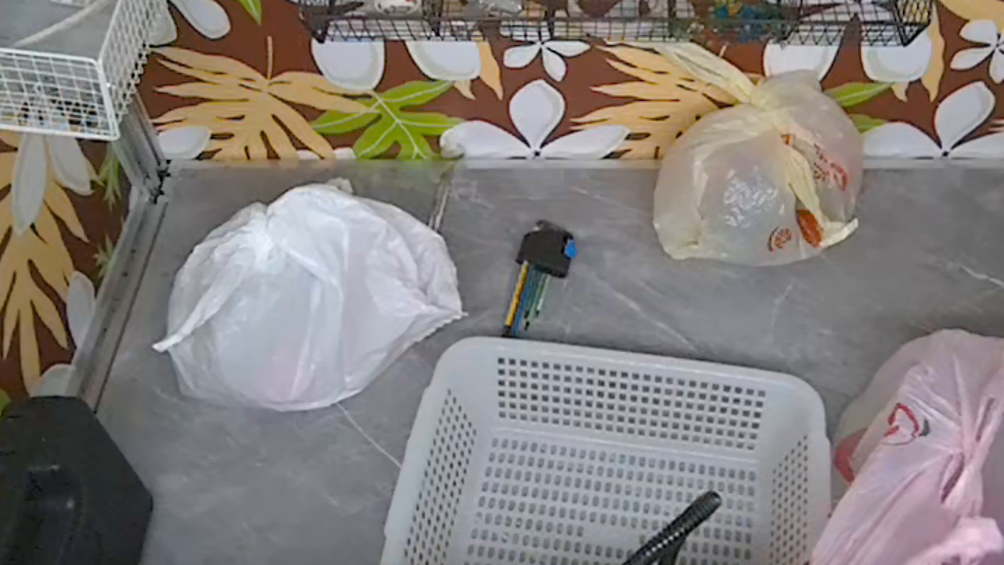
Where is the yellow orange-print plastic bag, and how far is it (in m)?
(769, 178), 1.068 m
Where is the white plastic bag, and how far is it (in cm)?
(359, 288), 96.6 cm
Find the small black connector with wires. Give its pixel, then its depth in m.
(544, 255), 1.124 m
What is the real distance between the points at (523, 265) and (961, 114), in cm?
55.0
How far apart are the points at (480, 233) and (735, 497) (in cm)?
42.4
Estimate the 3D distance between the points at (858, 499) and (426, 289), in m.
0.464
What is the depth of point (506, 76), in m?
1.174
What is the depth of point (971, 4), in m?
1.094
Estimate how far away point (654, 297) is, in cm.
111.3
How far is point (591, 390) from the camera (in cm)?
95.9
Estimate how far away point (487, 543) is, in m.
0.928
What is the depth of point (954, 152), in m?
1.265
